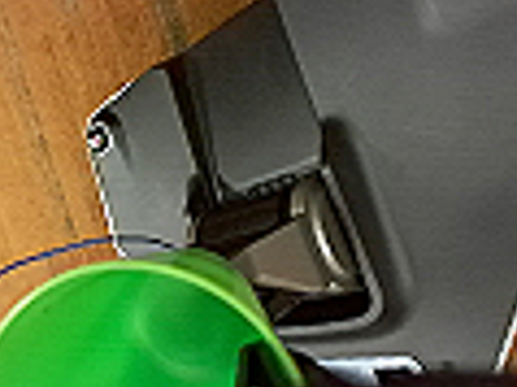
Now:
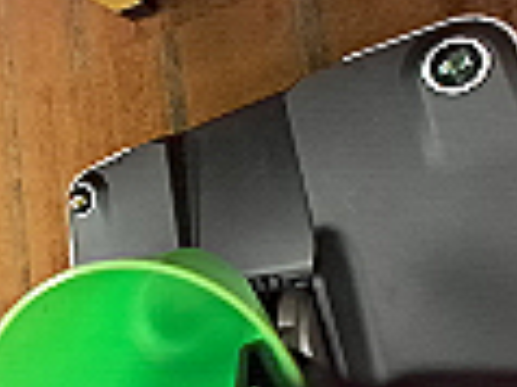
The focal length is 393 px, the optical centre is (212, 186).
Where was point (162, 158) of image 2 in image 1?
[166, 83]
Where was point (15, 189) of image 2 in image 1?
[39, 145]
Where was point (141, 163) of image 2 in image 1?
[146, 91]
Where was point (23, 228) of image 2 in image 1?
[56, 180]
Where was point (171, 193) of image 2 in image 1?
[180, 114]
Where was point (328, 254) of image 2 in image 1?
[333, 143]
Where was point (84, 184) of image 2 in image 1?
[99, 124]
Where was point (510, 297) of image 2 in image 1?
[516, 152]
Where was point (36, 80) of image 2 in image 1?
[34, 32]
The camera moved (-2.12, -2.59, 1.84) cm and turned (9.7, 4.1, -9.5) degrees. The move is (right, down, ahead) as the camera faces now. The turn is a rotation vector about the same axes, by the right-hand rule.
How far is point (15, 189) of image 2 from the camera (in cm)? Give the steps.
Match in image 1: (39, 145)
Lens distortion: small
With the camera's turn undone = (39, 145) rotated by (-9.7, -4.1, 9.5) degrees = (10, 180)
Disparity in y = 180 - 189 = -9 px, too small to triangulate
Estimated depth ≈ 118.7 cm
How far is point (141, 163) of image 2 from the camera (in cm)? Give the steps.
Match in image 1: (146, 91)
Lens distortion: small
With the camera's turn undone = (146, 91) rotated by (-9.7, -4.1, 9.5) degrees = (130, 147)
Disparity in y = 147 - 163 = -16 px
Pixels from centre = 147 - 186 = -39 px
Depth = (focal length × move down - pixels from centre × move ahead) / disparity = (393 × (-2.59) - (-39) × 1.84) / (-16) = (-1017.87 - (-71.76)) / (-16) = -946.11 / (-16) = 59.1 cm
